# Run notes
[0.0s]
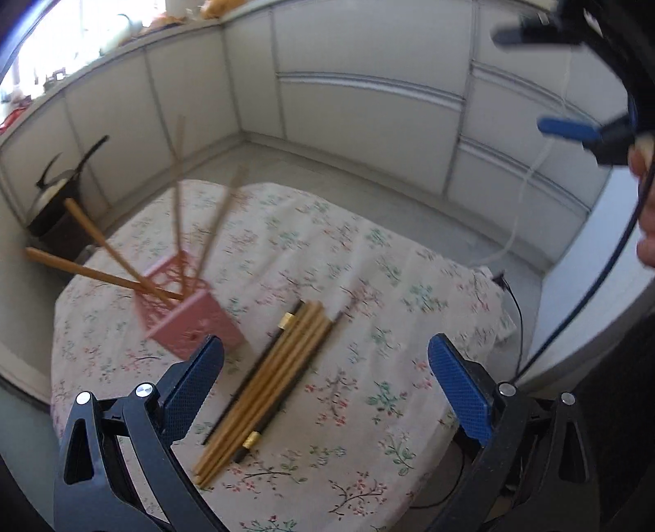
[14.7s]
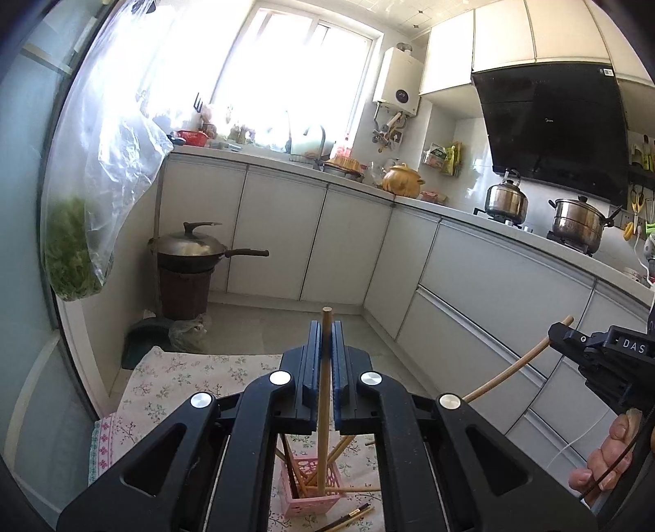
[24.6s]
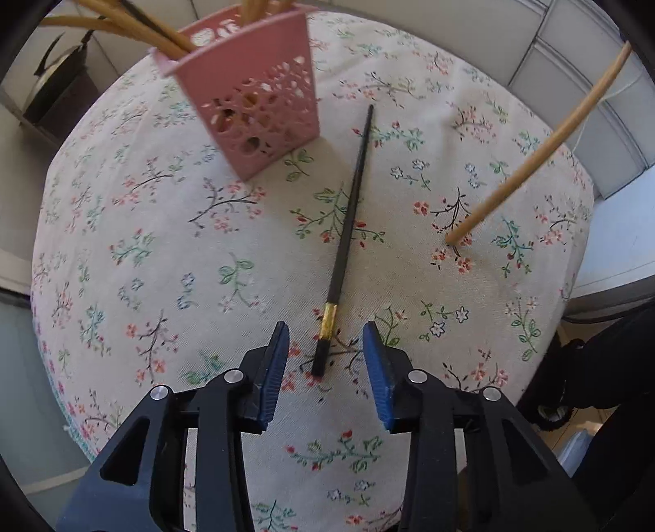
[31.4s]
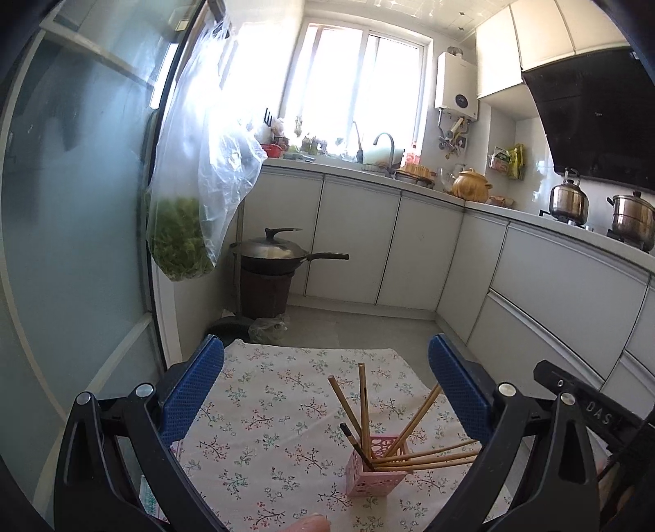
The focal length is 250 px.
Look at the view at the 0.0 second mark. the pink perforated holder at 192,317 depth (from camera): 18.6 cm.
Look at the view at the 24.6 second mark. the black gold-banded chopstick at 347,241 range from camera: 14.5 cm.
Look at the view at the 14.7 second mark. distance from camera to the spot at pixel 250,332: 112.2 cm.
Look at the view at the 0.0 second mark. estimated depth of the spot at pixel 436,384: 22.0 cm.
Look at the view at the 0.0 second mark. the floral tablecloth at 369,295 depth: 29.5 cm.
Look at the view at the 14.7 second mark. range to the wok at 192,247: 83.7 cm.
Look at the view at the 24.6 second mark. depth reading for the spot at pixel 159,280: 14.2 cm.
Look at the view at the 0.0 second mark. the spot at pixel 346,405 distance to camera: 21.5 cm.
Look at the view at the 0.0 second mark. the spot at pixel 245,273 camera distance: 32.1 cm.
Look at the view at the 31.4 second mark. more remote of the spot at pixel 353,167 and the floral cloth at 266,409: The spot at pixel 353,167.
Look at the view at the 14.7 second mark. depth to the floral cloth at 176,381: 42.2 cm.
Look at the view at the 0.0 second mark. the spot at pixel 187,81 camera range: 78.3 cm.
